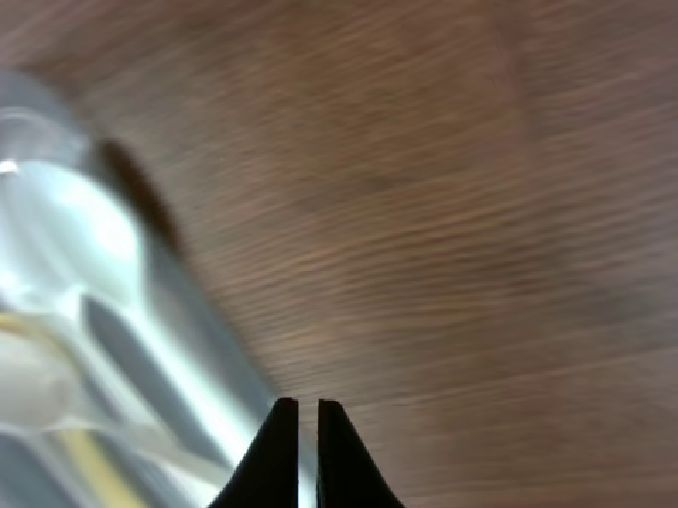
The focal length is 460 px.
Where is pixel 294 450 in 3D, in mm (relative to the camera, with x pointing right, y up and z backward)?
(-7, -31, -71)

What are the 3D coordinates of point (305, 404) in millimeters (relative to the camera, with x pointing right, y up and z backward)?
(-13, -57, -172)

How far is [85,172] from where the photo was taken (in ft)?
0.481

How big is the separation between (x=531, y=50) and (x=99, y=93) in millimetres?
128

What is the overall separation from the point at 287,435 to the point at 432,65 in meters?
0.102

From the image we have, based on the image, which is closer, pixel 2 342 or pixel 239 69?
pixel 239 69

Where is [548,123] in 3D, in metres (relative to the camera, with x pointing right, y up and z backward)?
(0.056, 0.035, -0.128)

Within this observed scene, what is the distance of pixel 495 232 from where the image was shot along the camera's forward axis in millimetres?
140

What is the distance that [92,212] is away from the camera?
15.1 centimetres

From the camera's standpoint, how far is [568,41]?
120 millimetres

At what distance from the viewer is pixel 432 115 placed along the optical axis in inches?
5.15

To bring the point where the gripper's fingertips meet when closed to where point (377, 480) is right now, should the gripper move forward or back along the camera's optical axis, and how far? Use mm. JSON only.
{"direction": "back", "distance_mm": 32}

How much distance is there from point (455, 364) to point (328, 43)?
0.109 m

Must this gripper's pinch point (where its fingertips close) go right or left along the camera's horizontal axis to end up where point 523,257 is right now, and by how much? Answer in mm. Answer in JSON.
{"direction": "right", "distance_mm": 62}

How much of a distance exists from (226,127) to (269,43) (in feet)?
0.091

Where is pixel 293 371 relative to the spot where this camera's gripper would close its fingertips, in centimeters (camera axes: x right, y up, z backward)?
(-1.0, -0.9, -7.3)

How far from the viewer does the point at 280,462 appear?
0.066 m

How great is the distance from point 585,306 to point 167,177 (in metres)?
0.138

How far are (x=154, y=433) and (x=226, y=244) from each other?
9.5 centimetres

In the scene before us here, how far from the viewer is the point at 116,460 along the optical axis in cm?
19.6

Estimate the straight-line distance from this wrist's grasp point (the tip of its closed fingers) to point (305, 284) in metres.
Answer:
0.065

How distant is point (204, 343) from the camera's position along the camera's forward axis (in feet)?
0.552

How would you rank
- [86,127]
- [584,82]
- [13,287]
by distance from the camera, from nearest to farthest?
[584,82] → [86,127] → [13,287]

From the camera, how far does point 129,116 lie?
142 mm

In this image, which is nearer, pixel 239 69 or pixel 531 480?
pixel 239 69

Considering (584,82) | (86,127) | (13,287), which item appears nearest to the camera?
(584,82)

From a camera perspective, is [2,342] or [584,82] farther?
[2,342]
